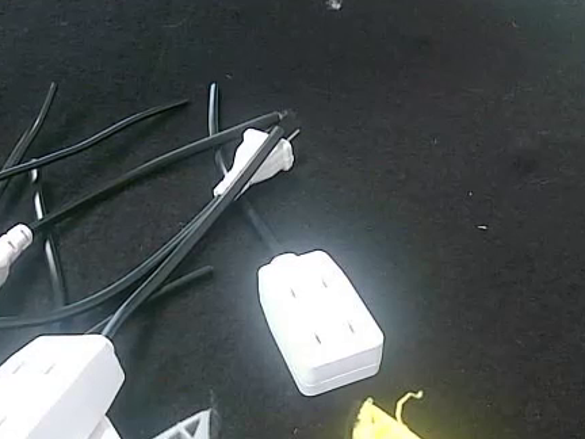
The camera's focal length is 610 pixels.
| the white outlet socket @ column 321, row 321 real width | 3.3 cm |
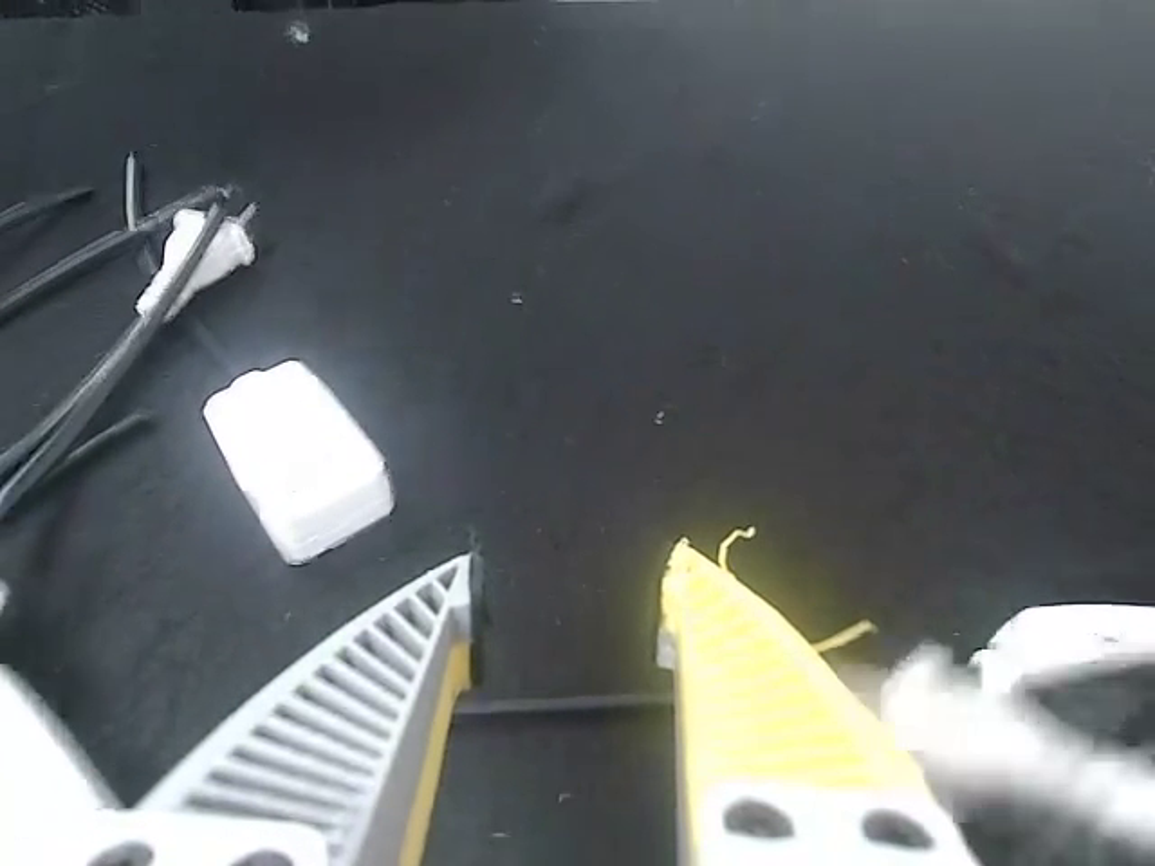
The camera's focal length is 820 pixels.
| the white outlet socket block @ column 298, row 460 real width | 3.2 cm |
